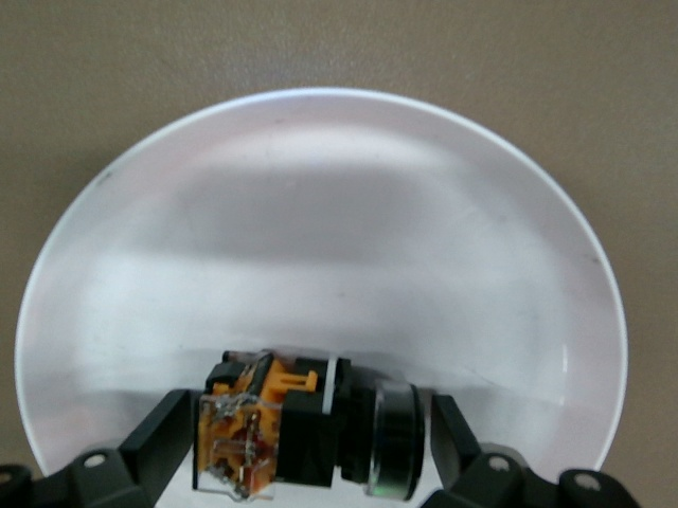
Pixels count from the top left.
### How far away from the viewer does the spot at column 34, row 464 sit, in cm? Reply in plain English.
The z-distance from the camera to the spot at column 34, row 464 is 14.7 centimeters.

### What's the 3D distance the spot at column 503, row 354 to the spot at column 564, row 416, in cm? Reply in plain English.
Between the spot at column 503, row 354 and the spot at column 564, row 416, the distance is 2.9 centimeters.

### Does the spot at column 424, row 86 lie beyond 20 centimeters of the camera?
no

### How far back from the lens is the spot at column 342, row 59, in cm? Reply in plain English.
The camera is separated from the spot at column 342, row 59 by 11.9 centimeters.

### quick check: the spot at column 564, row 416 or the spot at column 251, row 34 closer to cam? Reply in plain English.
For the spot at column 564, row 416 versus the spot at column 251, row 34, closer to the camera is the spot at column 251, row 34.

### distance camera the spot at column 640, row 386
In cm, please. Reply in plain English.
The camera sees the spot at column 640, row 386 at a depth of 14.7 centimeters.

